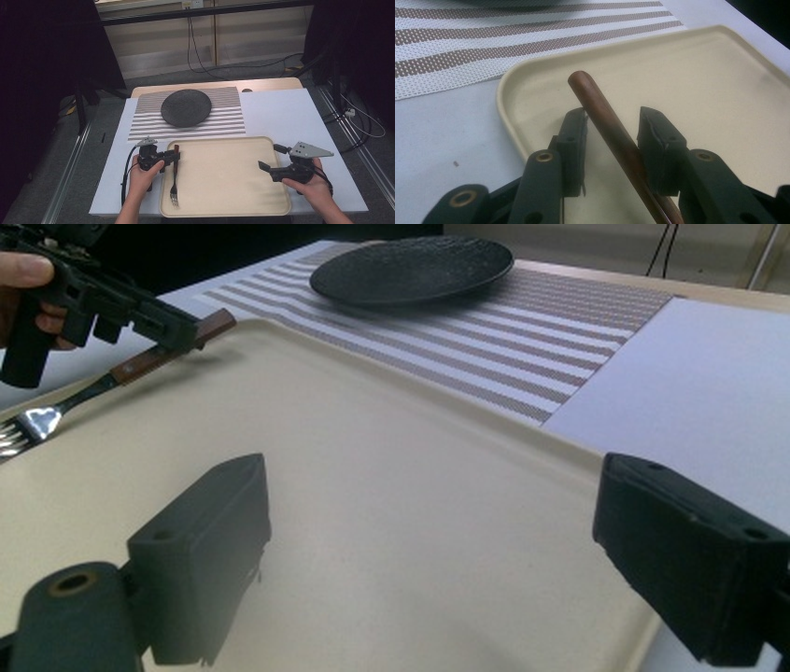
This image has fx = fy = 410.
Tell me the distance from the viewpoint to the fork @ (141, 365). Report lengths in inches. 12.1
Which is further off, the surface at (529, 610) or the surface at (440, 308)? surface at (440, 308)
How far away from the viewer does the surface at (458, 256) sit (inches)? 17.7
Is the surface at (141, 555) more than 4.7 inches from where the picture was taken? (Y/N) N
Find the distance between the surface at (736, 486) and the camera. Report lengths in inches. 7.1
What distance separates the surface at (571, 256) from the camera (inches)? 54.4
Taking 1 inch as the threshold, is the surface at (748, 521) beyond it from the camera? (Y/N) Y
